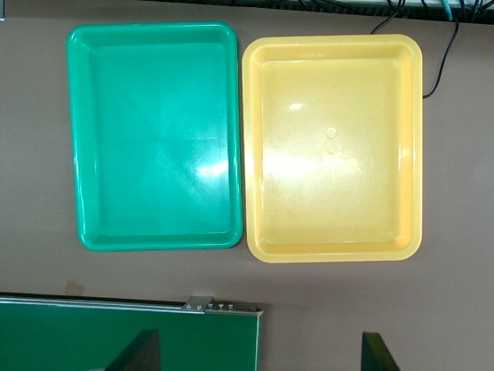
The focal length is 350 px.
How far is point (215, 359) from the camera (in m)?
0.490
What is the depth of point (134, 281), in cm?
55.2
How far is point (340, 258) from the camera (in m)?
0.525
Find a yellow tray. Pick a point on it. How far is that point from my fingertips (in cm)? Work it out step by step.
Where the fingertips would meet: pixel (263, 340), depth ≈ 16.4 cm
Yellow tray: pixel (332, 104), depth ≈ 53.3 cm
Forward = object depth − fingertip depth = 53.3 − 16.4 = 36.9 cm
Right of the fingertips ≈ 8.2 cm
Down from the fingertips ≈ -23.1 cm
Distance = √(forward² + right² + down²) = √(36.9² + 8.2² + (-23.1)²) = 44.3 cm
